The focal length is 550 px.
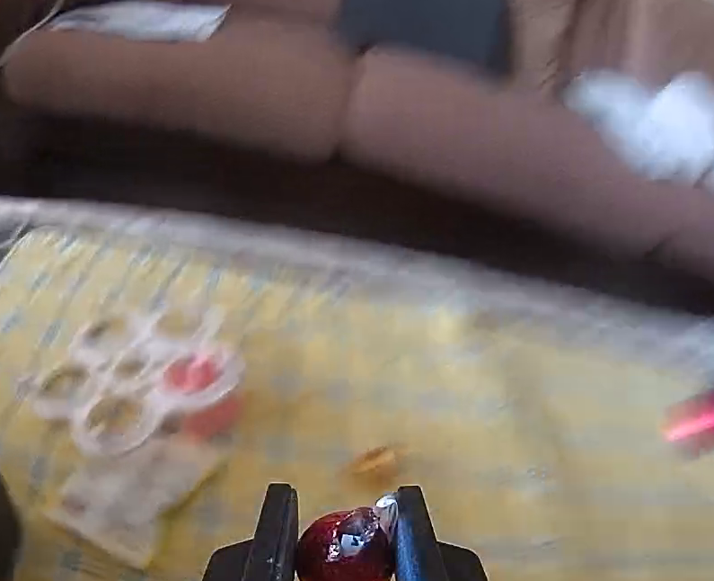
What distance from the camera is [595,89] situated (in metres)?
1.233

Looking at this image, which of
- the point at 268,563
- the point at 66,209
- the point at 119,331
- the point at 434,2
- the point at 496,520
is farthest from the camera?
the point at 434,2

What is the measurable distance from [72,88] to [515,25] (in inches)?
38.28

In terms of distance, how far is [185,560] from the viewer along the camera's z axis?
8.51 inches

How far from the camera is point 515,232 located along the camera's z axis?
3.225ft

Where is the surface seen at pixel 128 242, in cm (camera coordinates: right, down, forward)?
(-17.0, -3.9, 39.0)

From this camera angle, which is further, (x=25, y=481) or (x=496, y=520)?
(x=496, y=520)

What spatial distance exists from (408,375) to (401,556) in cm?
25.0

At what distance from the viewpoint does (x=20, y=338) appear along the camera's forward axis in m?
0.290

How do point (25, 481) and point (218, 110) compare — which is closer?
point (25, 481)

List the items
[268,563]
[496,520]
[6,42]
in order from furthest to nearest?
[6,42], [496,520], [268,563]

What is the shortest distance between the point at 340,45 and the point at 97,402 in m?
1.022

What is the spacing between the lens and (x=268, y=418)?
295mm

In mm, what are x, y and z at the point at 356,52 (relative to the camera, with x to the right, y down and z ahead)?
(0, -504, 1096)

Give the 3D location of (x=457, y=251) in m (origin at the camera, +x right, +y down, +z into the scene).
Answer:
(0.187, -0.074, 1.021)

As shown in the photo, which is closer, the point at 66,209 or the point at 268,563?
the point at 268,563

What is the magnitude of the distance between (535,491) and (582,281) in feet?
2.787

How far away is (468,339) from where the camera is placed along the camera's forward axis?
1.250 feet

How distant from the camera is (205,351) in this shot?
0.279 m

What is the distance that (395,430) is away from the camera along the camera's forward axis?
12.20 inches

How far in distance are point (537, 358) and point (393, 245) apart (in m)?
0.641

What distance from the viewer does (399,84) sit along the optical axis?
92.8 cm

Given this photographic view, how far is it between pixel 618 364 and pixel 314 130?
0.615 meters
